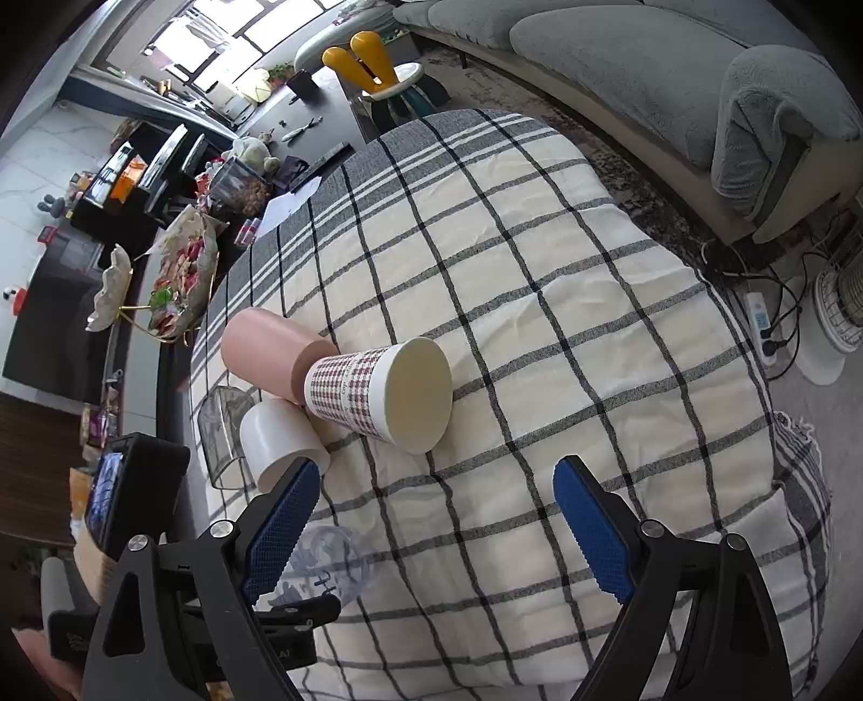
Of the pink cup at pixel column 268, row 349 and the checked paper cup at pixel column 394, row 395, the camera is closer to the checked paper cup.
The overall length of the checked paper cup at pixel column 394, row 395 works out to 3.9 in.
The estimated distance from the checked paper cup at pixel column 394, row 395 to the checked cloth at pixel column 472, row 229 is 6.4 in.
